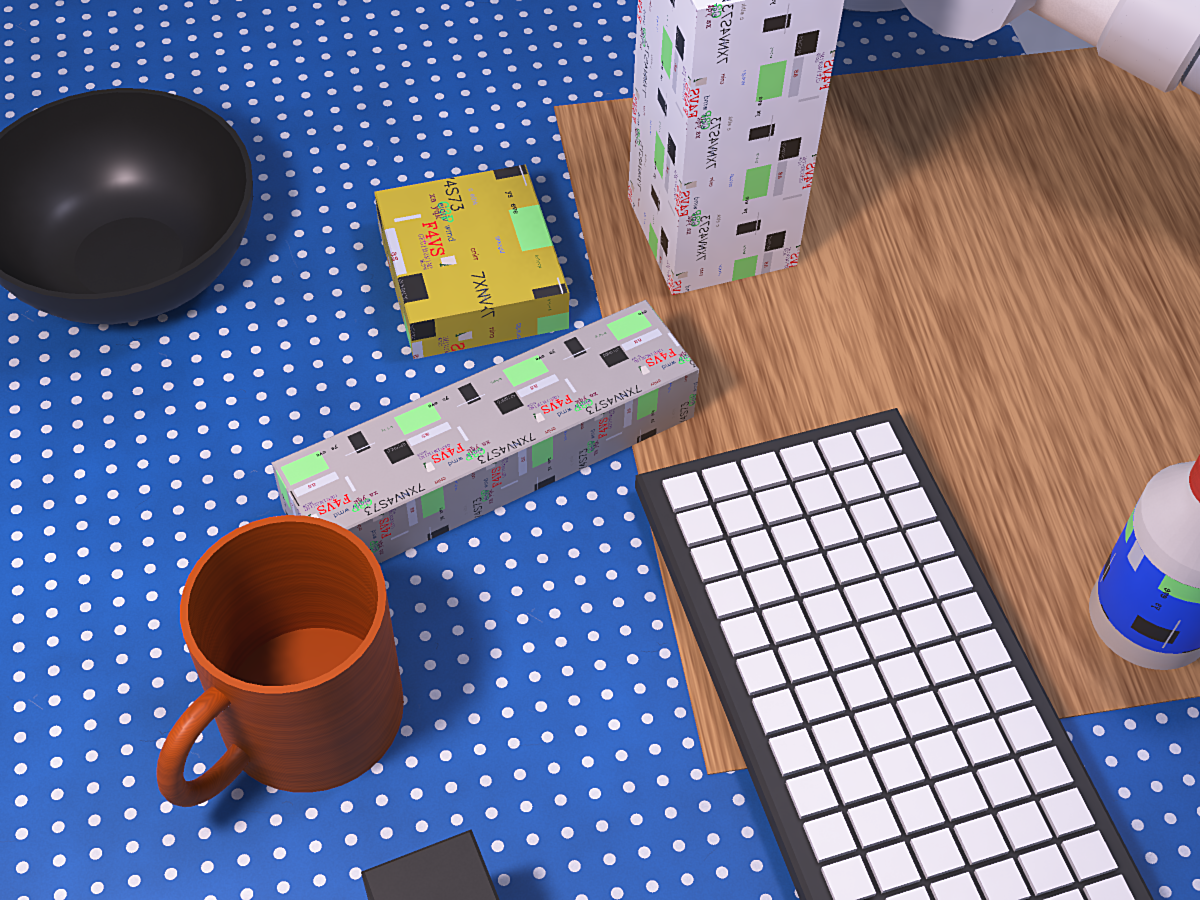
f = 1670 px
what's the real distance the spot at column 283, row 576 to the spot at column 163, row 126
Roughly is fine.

About 11 inches.

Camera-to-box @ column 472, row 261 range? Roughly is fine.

About 32 inches.

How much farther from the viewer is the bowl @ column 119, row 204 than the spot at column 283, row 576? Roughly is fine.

About 7 inches.

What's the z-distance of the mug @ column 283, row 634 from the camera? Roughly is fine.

About 28 inches.

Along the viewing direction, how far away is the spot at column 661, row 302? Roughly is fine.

About 33 inches.

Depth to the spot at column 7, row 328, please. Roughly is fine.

About 32 inches.

